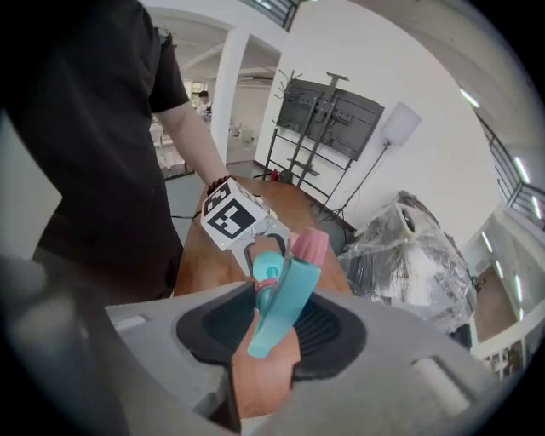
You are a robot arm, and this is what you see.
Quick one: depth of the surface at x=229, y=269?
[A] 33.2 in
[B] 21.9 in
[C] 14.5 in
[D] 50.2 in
C
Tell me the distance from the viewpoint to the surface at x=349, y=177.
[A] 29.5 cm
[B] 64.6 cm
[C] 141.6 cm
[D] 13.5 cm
C
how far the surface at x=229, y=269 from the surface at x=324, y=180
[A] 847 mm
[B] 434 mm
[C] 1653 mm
C
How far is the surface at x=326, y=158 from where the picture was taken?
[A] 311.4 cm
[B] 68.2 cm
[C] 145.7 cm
C
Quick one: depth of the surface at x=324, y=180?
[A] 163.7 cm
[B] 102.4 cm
A
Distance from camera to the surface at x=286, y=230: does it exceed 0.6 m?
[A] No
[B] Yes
A
